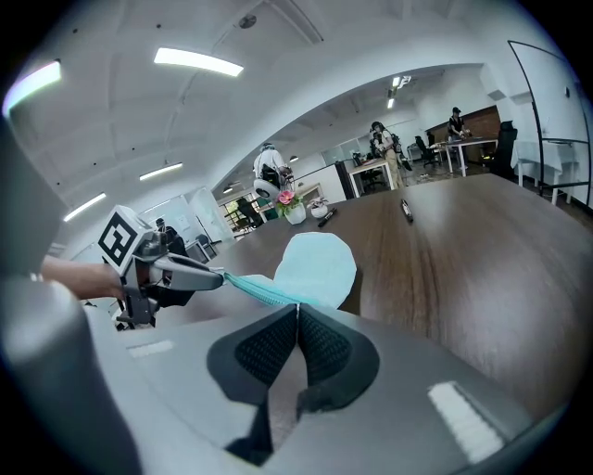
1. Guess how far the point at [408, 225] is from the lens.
Roughly 24.6 centimetres.
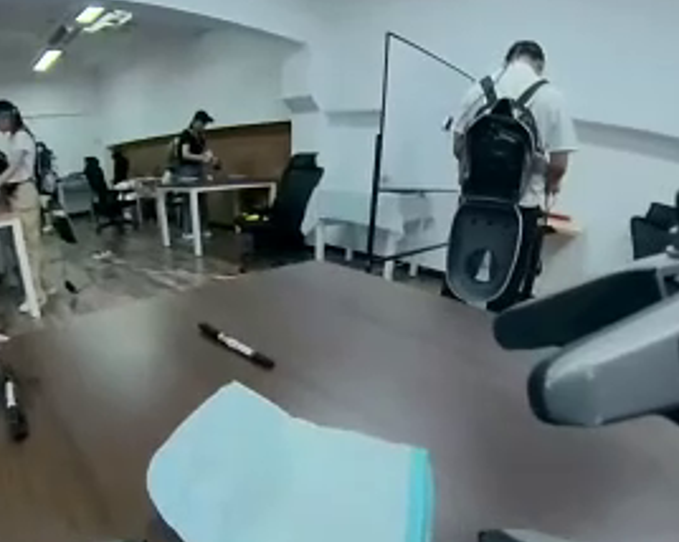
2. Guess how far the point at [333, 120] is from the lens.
Roughly 359.8 centimetres.
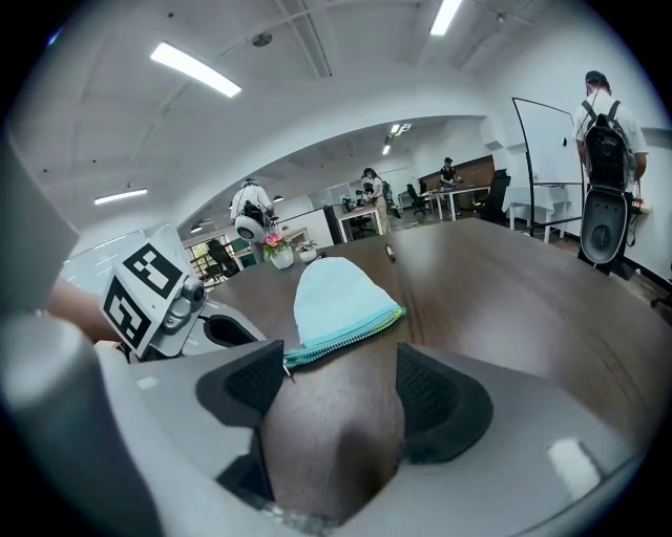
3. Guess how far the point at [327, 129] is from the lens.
Roughly 215.6 centimetres.
